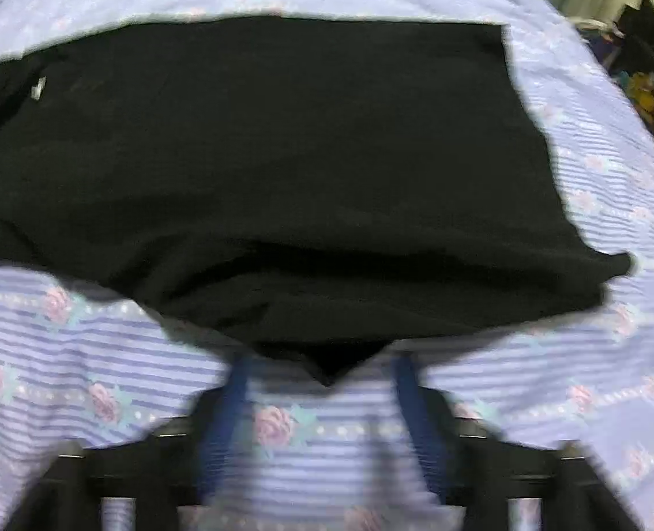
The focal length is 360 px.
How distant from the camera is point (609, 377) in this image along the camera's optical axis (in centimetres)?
16.2

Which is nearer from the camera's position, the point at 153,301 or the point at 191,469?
the point at 191,469

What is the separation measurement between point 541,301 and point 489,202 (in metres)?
0.063

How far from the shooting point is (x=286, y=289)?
6.02 inches

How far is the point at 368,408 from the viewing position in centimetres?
15.2

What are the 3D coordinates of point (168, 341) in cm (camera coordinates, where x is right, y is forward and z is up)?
(-7.4, 15.4, -3.6)

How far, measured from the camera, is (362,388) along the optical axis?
0.156 metres

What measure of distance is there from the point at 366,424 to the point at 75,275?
16.5 centimetres

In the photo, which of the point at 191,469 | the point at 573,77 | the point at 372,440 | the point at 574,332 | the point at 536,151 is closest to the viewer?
the point at 191,469

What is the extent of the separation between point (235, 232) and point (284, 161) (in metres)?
0.053

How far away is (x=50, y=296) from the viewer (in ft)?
0.511

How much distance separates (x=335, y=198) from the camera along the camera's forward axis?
174mm

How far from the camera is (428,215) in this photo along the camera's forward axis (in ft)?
0.572

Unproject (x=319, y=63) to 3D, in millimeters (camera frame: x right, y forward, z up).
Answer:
(-5, 227, 145)

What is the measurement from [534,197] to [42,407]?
0.312 m

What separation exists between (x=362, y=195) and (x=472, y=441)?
0.428 feet

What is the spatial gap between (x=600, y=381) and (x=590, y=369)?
0.012 m

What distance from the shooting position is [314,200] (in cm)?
17.1

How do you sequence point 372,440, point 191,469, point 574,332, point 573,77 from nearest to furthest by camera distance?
point 191,469 < point 372,440 < point 574,332 < point 573,77

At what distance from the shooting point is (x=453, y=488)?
2.44 inches

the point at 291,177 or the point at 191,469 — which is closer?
the point at 191,469

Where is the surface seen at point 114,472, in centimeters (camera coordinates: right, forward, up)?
(-4.7, 5.9, -4.7)

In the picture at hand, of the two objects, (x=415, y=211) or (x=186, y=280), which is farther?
(x=415, y=211)
